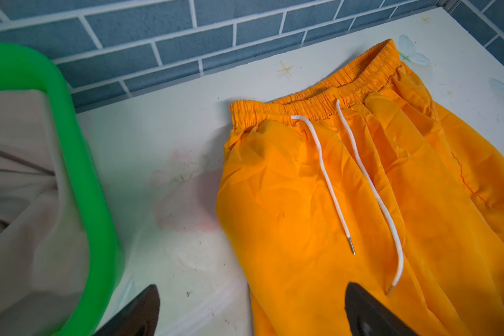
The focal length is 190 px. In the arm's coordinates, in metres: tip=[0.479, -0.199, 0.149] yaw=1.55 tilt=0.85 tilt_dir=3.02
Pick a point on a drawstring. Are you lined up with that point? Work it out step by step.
Drawstring: at (331, 189)
Going straight down, the gripper lands at: (236, 275)
Gap right in the picture ≈ 0.122 m
Gap up in the picture ≈ 0.094 m
Picture right, in the arm's axes = (cos(yaw), sin(yaw)) = (cos(1.55), sin(1.55)) = (0.021, 1.000)
Picture up, in the arm's axes = (-sin(yaw), cos(yaw)) = (-1.000, 0.021)
Move = gap right × picture right + gap up × picture up = 0.122 × (0.021, 1.000) + 0.094 × (-1.000, 0.021) = (-0.091, 0.124) m
New position = tip + move = (0.479, -0.199) + (-0.091, 0.124) = (0.388, -0.075) m
Length of the move = √((-0.091)² + 0.124²) = 0.154 m
Lined up (within 0.02 m)? 0.154 ≥ 0.02, so no
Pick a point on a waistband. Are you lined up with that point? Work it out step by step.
Waistband: at (325, 97)
Going straight down, the gripper lands at: (236, 275)
Gap right in the picture ≈ 0.133 m
Gap up in the picture ≈ 0.237 m
Picture right, in the arm's axes = (cos(yaw), sin(yaw)) = (cos(1.55), sin(1.55)) = (0.021, 1.000)
Picture up, in the arm's axes = (-sin(yaw), cos(yaw)) = (-1.000, 0.021)
Move = gap right × picture right + gap up × picture up = 0.133 × (0.021, 1.000) + 0.237 × (-1.000, 0.021) = (-0.234, 0.138) m
New position = tip + move = (0.479, -0.199) + (-0.234, 0.138) = (0.245, -0.061) m
Length of the move = √((-0.234)² + 0.138²) = 0.272 m
Lined up (within 0.02 m)? 0.272 ≥ 0.02, so no
